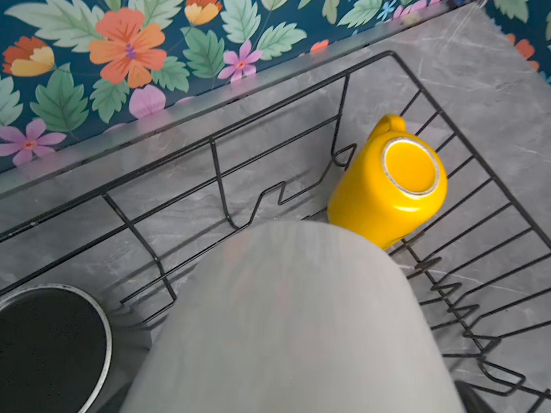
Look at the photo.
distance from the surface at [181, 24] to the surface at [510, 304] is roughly 0.452 metres
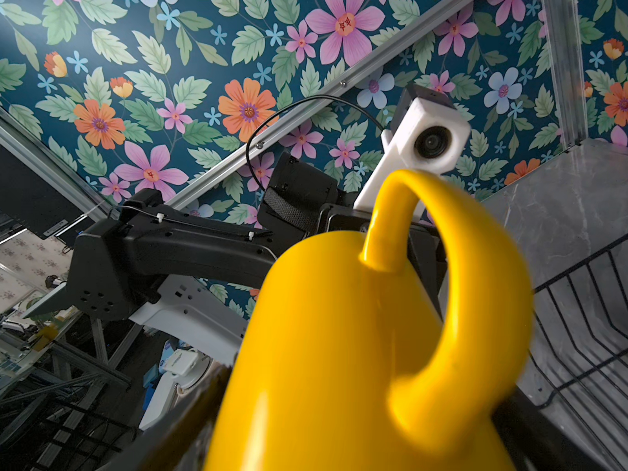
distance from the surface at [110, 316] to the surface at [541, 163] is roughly 0.905 metres
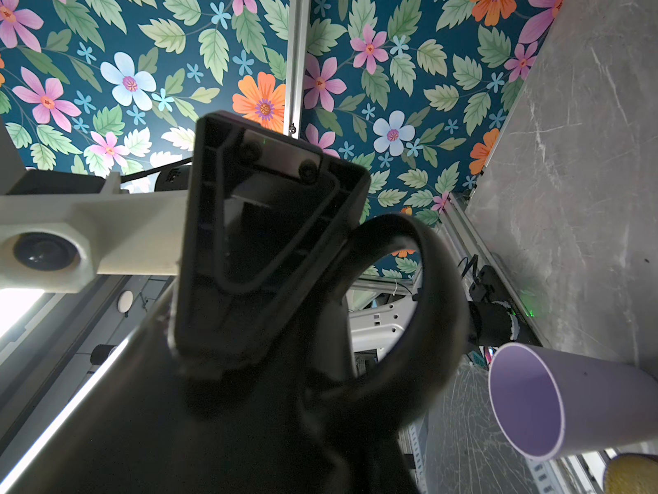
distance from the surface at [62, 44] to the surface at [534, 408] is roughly 0.840 metres
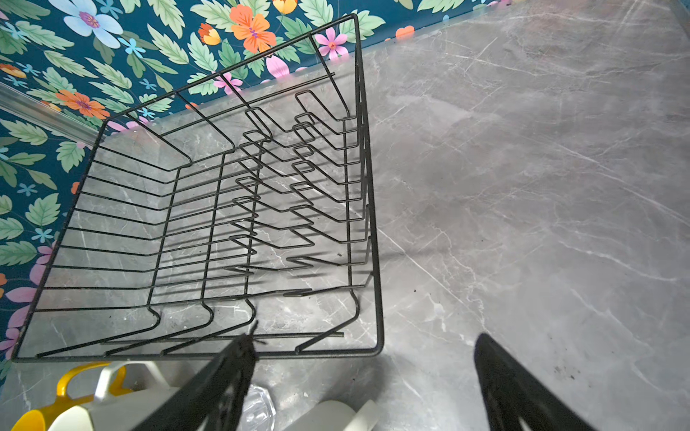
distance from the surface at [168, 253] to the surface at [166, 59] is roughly 0.353 metres
